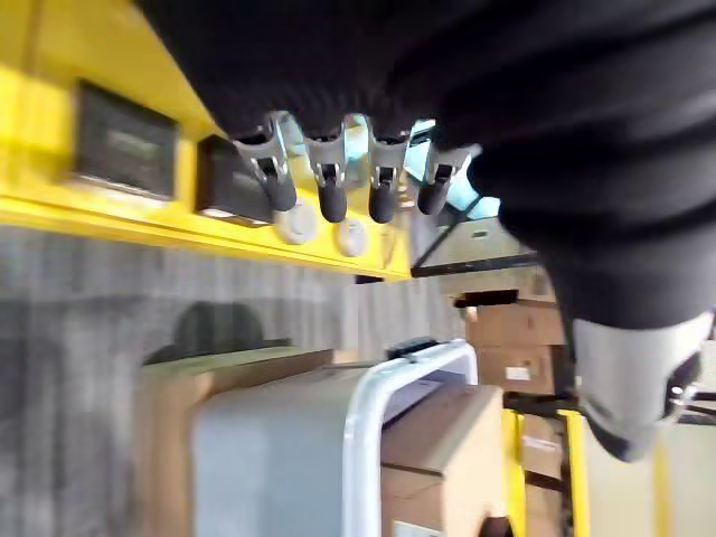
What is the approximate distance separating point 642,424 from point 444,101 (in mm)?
96

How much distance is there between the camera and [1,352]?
451mm

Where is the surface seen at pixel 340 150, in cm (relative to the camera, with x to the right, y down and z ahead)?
(-1.1, -5.5, 13.9)

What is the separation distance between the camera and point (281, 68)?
6.7cm

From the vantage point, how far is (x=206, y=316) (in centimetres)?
67.7

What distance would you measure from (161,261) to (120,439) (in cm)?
29.2

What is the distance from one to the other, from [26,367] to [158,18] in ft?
1.98

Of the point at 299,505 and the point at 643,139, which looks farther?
the point at 299,505

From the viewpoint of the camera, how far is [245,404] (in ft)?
1.55

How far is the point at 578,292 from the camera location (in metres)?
0.07

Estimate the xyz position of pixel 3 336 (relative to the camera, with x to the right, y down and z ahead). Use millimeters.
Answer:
(-472, 62, 454)

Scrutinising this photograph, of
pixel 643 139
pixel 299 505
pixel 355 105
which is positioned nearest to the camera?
pixel 643 139

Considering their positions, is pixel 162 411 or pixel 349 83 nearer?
pixel 349 83

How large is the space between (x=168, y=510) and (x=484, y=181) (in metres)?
0.71

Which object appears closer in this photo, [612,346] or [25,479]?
[612,346]

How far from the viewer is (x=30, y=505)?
0.46 meters

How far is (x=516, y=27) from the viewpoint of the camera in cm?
4.5

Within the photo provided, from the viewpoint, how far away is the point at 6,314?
45.6cm

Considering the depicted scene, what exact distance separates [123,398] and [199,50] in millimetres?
644

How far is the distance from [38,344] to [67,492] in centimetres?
21.6

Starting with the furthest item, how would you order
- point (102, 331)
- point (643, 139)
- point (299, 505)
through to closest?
point (102, 331) → point (299, 505) → point (643, 139)

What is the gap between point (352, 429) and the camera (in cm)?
34.9

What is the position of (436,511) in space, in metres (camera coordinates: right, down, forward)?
(0.063, 0.201, 0.319)
